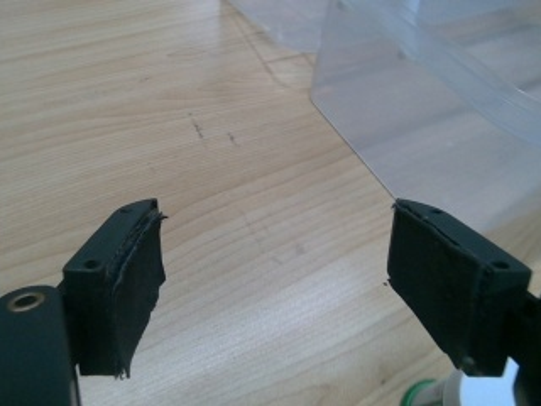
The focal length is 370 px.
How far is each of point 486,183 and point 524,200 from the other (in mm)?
23

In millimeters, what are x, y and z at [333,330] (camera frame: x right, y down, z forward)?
(33, 68, 199)

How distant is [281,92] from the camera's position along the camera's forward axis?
30.8 cm

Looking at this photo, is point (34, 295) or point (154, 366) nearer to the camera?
point (34, 295)

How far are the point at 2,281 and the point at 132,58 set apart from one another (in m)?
0.214

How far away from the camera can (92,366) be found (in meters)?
0.070

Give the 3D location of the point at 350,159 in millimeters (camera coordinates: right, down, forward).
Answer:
(57, -31, 273)

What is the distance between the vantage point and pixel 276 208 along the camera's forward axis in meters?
0.239

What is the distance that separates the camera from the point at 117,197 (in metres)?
0.229

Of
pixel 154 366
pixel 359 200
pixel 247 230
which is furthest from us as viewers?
pixel 359 200

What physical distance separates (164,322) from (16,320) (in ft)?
0.453

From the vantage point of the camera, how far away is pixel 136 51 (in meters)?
0.319

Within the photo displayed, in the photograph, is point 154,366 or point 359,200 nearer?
point 154,366

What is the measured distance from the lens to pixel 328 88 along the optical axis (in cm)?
27.9

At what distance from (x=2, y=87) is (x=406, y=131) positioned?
0.305 m

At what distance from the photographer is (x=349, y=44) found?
0.244 m

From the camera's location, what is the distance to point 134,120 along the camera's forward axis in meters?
0.270
